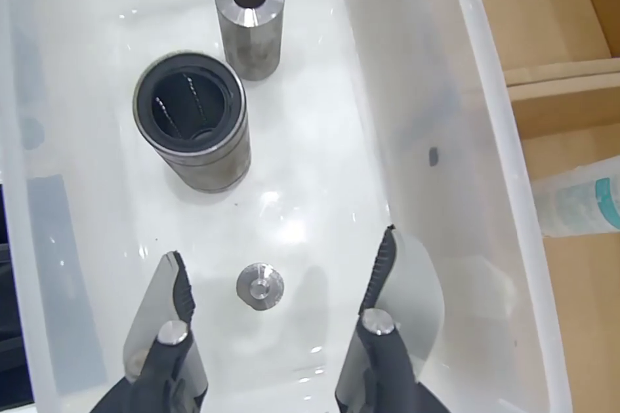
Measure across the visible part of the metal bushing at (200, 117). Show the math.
Actual size ≈ 4.9 cm
Opposite edges: (159, 153), (241, 83)
Size in pixels = √((241 - 159)² + (153 - 83)²) = 108 px
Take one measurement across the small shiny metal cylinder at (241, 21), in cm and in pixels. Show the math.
Actual size ≈ 3.5 cm
Opposite edges: (219, 21), (282, 21)
Size in pixels = 282 - 219 = 63 px
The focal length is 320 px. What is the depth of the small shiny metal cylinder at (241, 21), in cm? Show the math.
Depth = focal length · actual size / size in pixels = 320 · 3.5 / 63 = 17.8 cm
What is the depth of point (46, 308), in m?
0.112
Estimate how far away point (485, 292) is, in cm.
14.5
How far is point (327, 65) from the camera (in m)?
0.216
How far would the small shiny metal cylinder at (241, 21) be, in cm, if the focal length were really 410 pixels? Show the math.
Depth = focal length · actual size / size in pixels = 410 · 3.5 / 63 = 22.8 cm
